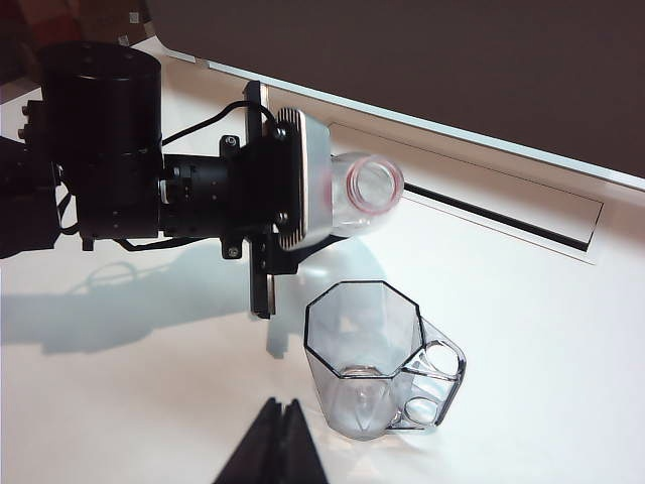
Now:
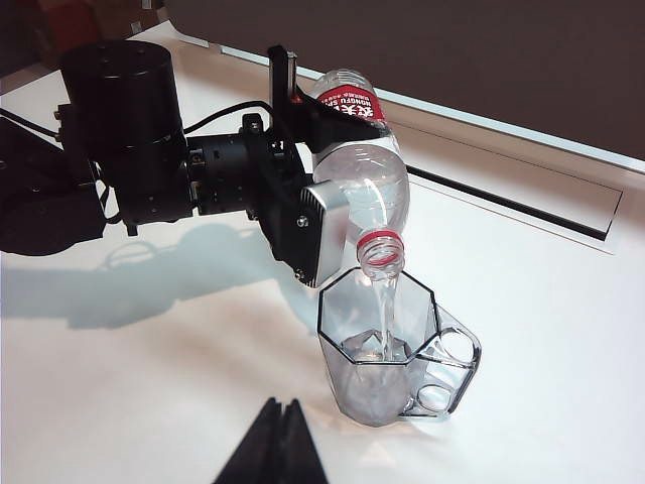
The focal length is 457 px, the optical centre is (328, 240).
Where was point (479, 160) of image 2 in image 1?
[463, 173]
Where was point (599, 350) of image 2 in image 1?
[582, 360]
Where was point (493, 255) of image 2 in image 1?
[478, 267]
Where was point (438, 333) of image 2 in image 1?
[424, 346]
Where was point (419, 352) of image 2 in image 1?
[405, 365]
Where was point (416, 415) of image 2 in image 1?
[404, 428]
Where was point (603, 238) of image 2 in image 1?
[585, 249]
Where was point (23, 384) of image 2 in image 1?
out of view
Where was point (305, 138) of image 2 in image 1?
moved
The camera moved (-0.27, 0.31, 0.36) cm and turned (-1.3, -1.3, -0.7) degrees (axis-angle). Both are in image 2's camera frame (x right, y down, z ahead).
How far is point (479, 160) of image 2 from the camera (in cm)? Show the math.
Same point in image 1: (463, 173)
Lens distortion: small
Corrected for the turn = (463, 173) rotated by (1.3, 1.3, 0.7) degrees = (476, 164)
Disparity in y = 164 - 160 = 4 px, too small to triangulate
Depth ≈ 58.2 cm
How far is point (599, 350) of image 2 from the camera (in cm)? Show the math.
Same point in image 1: (582, 360)
Lens distortion: small
Corrected for the turn = (582, 360) rotated by (1.3, 1.3, 0.7) degrees = (593, 354)
Disparity in x = 593 - 599 = -6 px, too small to triangulate
Depth ≈ 38.8 cm
